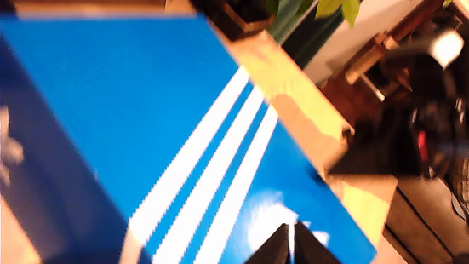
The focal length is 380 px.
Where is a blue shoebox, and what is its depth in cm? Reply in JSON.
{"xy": [162, 169], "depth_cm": 25.6}
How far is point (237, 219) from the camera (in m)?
0.274
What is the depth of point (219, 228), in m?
0.259
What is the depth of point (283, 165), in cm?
34.4
